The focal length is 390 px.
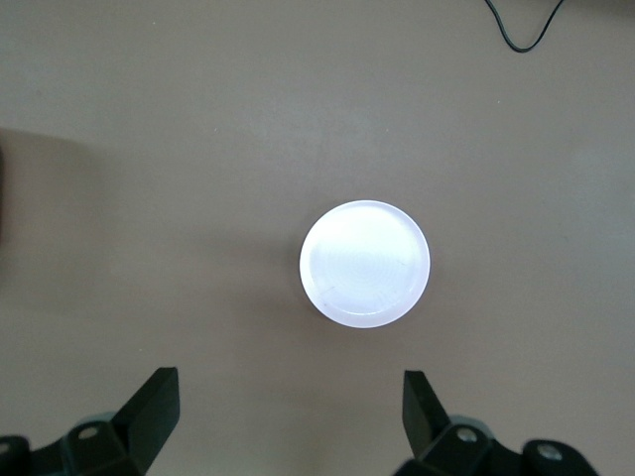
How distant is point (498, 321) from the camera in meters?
0.572

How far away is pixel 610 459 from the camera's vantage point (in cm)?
60.1

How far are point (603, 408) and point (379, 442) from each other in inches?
13.85

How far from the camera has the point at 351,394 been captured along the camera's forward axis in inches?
23.09

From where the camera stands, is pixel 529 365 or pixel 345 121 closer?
pixel 345 121

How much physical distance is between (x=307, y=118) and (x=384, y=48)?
0.465ft

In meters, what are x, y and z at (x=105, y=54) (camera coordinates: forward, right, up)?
(0.522, -0.294, 0.255)

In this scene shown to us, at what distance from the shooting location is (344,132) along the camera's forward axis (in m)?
0.536

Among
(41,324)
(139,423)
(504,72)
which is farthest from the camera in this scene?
(41,324)

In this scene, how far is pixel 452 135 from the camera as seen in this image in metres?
0.537

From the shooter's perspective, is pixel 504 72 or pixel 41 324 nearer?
pixel 504 72

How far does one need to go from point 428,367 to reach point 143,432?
1.735ft

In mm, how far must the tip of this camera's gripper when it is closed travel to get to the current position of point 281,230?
400

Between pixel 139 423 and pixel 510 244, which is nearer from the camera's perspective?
pixel 139 423

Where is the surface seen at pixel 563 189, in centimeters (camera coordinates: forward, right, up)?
(54.7, 34.9, 7.1)

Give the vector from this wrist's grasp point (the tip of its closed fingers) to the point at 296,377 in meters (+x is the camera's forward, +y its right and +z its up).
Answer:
(0.419, -0.025, -0.150)

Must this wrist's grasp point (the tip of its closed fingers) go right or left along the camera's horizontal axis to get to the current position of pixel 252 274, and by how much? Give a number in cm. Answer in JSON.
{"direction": "left", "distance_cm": 8.8}

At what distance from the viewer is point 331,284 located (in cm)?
56.1

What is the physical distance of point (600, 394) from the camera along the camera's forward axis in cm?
58.8

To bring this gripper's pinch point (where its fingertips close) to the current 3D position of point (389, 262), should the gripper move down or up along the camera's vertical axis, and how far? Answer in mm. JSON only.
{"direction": "up", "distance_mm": 27}

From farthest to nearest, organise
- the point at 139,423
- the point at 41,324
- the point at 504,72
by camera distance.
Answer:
the point at 41,324 > the point at 504,72 > the point at 139,423

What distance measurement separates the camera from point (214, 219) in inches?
21.75

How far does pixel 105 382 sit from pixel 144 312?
5.09 inches

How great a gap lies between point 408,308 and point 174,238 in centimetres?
35.5

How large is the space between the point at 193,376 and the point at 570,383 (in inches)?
22.72

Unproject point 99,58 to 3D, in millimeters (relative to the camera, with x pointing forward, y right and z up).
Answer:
(523, -303, 250)

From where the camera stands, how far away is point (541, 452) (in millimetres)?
96
